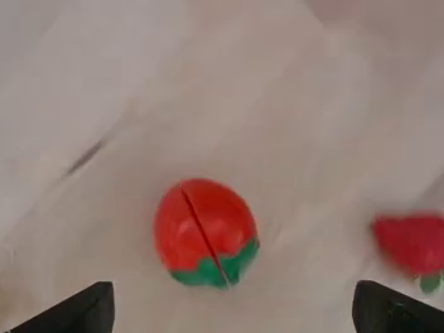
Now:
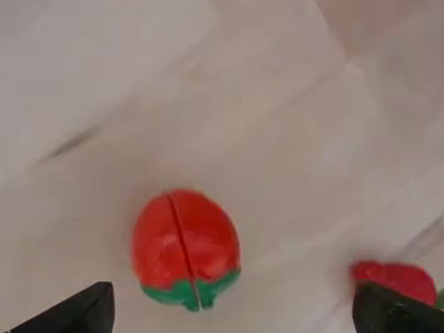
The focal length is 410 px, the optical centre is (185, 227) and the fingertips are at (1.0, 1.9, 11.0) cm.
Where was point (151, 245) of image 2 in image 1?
[171, 233]
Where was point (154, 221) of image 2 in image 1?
[171, 211]
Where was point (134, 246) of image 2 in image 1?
[157, 237]
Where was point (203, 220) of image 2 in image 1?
[215, 202]
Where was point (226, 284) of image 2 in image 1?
[248, 258]
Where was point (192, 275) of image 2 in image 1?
[214, 255]
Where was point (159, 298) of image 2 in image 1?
[187, 281]
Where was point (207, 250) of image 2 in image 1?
[223, 229]
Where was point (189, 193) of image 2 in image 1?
[198, 181]
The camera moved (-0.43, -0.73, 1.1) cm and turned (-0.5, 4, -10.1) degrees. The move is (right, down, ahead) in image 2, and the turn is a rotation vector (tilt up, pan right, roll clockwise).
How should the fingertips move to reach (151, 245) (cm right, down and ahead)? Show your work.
In image 1: (171, 233)
Lens distortion: small
Without the rotation = (171, 233) rotated by (0.5, -4, 10.1) degrees = (142, 224)
Parallax in y = 224 - 245 = -21 px
Pixels from centre = 224 - 227 = -3 px
Depth = (focal length * move down - pixels from centre * move ahead) / parallax = (410 * (-0.73) - (-3) * 1.1) / (-21) = (-299.3 - (-3.3)) / (-21) = -296 / (-21) = 14.1 cm
Right of the camera = (x - centre x) * depth / focal length = (151 - 185) * 14.1 / 410 = -1.2 cm
Down from the camera = (y - centre y) * depth / focal length = (245 - 227) * 14.1 / 410 = 0.6 cm
From the fingertips = (right, down, depth) - fingertips = (-1.2, 0.6, 14.1) - (1.0, 1.9, 11.0) = (-2.2, -1.3, 3.1) cm
Between the fingers? no
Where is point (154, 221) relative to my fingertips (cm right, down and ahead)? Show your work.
In image 1: (171, 211)
Lens distortion: small
Without the rotation = (171, 211) rotated by (0.5, -4, 10.1) degrees = (146, 203)
Parallax in y = 203 - 221 = -18 px
Pixels from centre = 203 - 227 = -24 px
Depth = (focal length * move down - pixels from centre * move ahead) / parallax = (410 * (-0.73) - (-24) * 1.1) / (-18) = (-299.3 - (-26.4)) / (-18) = -272.9 / (-18) = 15.2 cm
Right of the camera = (x - centre x) * depth / focal length = (154 - 185) * 15.2 / 410 = -1.1 cm
Down from the camera = (y - centre y) * depth / focal length = (221 - 227) * 15.2 / 410 = -0.2 cm
From the fingertips = (right, down, depth) - fingertips = (-1.1, -0.2, 15.2) - (1.0, 1.9, 11.0) = (-2.1, -2.1, 4.2) cm
Between the fingers? no
